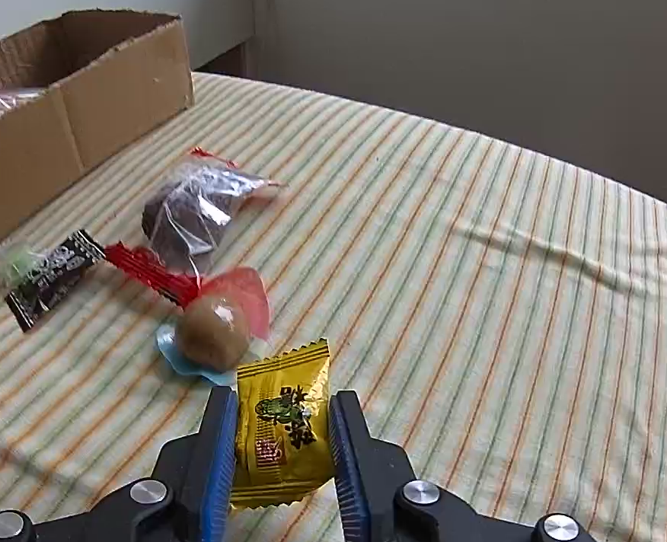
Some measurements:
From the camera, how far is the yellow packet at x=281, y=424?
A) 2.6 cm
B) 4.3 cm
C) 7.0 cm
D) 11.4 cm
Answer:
D
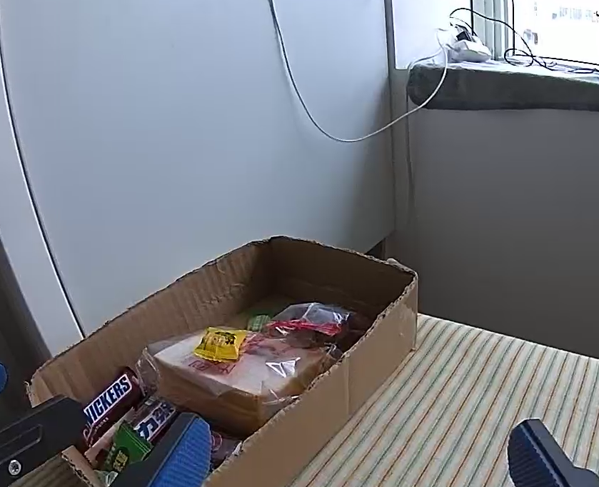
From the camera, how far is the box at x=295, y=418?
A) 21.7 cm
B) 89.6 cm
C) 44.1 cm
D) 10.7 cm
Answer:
A
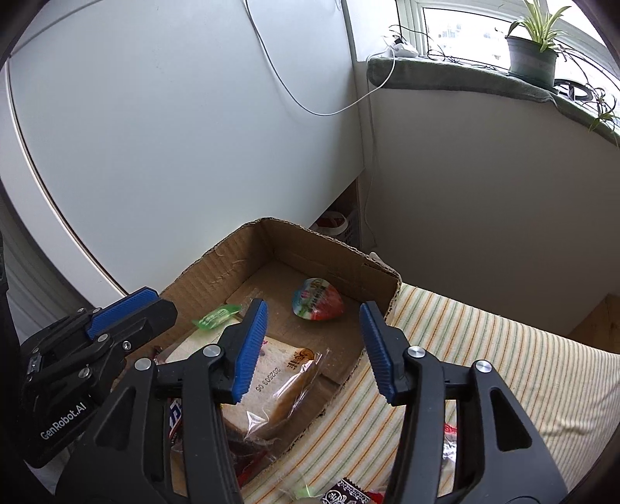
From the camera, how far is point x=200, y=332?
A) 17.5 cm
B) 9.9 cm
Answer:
A
